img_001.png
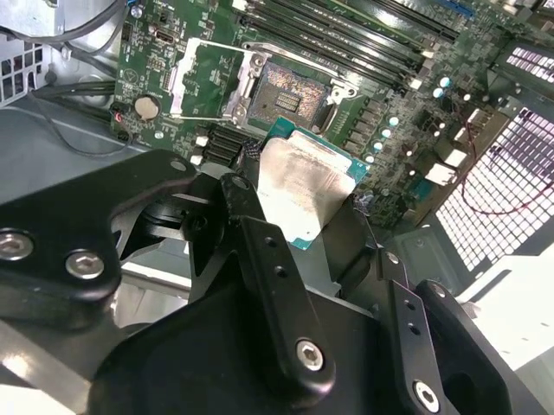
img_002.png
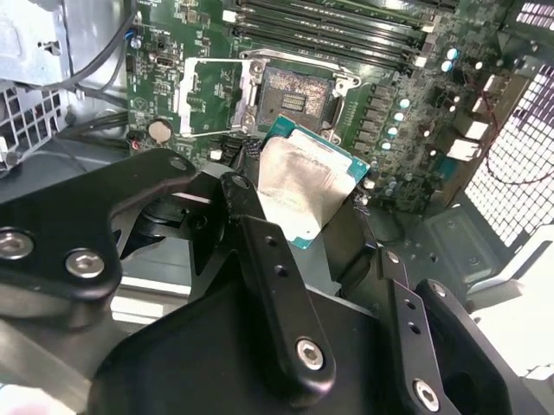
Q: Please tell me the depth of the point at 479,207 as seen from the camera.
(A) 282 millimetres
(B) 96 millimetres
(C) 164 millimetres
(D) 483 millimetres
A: A
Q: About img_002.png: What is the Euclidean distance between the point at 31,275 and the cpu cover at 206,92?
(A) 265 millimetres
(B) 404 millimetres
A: A
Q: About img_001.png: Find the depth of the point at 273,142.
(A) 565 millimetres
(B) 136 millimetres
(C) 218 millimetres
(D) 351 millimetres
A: B
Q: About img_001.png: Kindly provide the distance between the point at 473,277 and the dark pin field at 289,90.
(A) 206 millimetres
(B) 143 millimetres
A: A
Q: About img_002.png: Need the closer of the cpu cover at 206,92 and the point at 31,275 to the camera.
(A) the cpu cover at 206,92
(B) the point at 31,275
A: B
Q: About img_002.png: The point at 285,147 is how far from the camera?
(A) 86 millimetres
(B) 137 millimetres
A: B
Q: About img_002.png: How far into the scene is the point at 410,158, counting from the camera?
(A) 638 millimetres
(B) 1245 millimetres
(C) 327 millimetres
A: C
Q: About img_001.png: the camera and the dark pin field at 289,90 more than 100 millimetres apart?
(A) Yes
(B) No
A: A
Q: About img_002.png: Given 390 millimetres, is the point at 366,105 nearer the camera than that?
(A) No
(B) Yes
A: B
